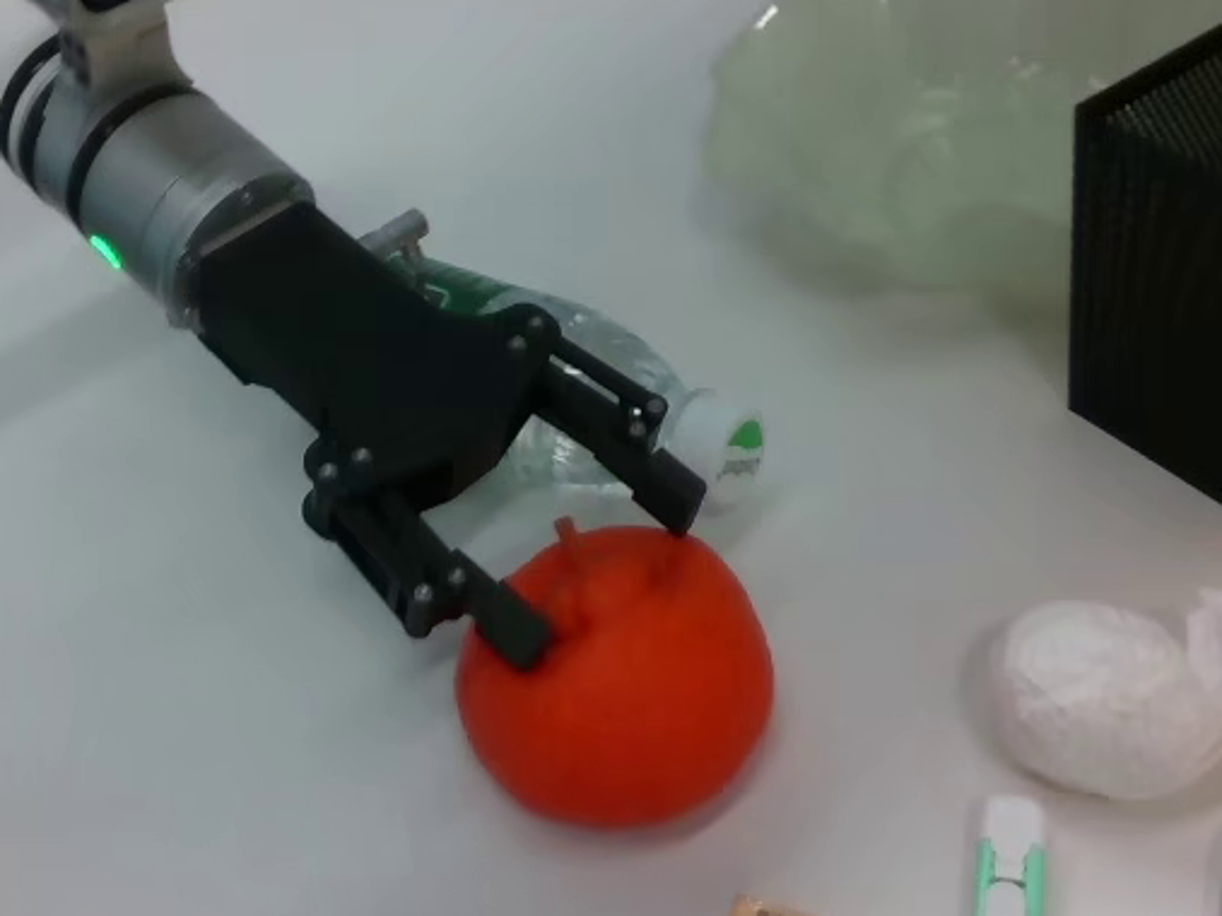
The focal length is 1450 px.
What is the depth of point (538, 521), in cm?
49.1
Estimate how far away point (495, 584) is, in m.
0.377
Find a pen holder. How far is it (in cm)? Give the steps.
Pixel: (1146, 295)
Edges: (1146, 68), (1146, 454)
Size in pixels = 454 − 68 = 386 px
True size ≈ 11.4 cm
Distance from the camera = focal length × true size ÷ size in pixels = 1450 × 11.4 ÷ 386 = 42.8 cm
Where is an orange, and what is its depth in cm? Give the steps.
Pixel: (642, 709)
Edges: (516, 799), (722, 562)
Size in pixels = √((722 − 516)² + (799 − 562)²) = 314 px
True size ≈ 8.5 cm
Distance from the camera = focal length × true size ÷ size in pixels = 1450 × 8.5 ÷ 314 = 39.3 cm
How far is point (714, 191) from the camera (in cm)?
60.8
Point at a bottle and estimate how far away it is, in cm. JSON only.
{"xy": [712, 435], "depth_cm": 44.0}
